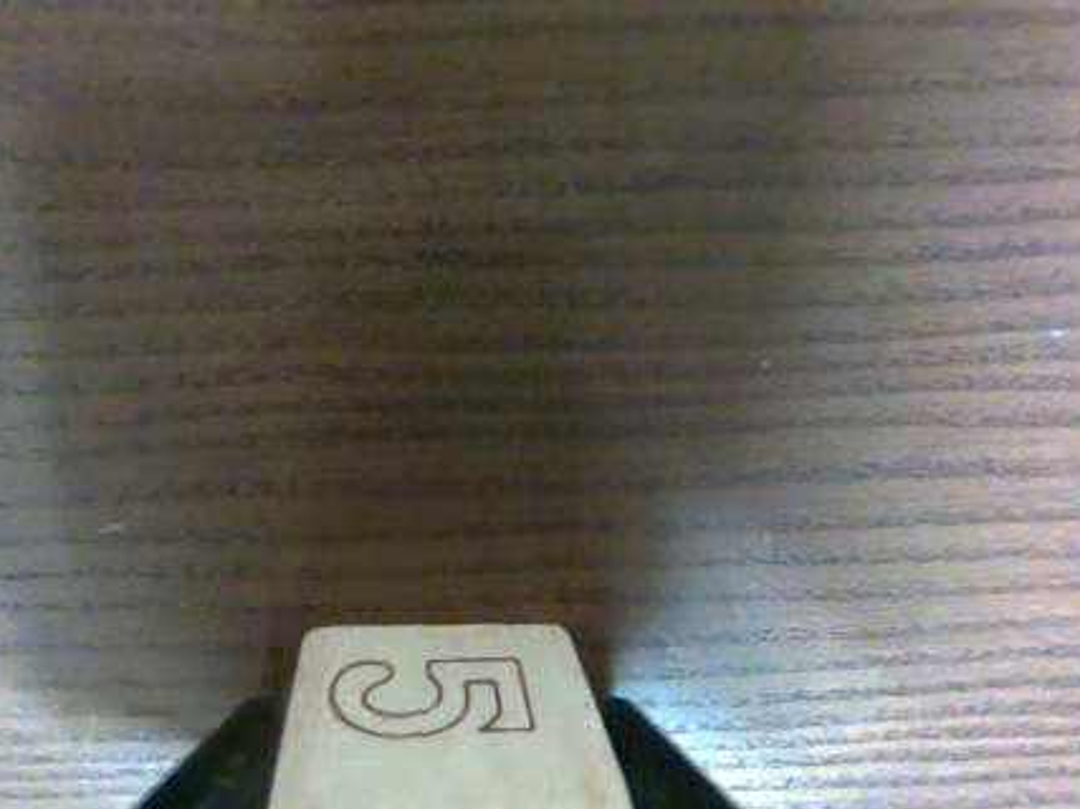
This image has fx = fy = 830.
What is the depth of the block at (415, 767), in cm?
7.3
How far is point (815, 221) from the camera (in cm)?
8.0
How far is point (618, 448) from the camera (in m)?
0.087
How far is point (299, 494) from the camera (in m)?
0.087
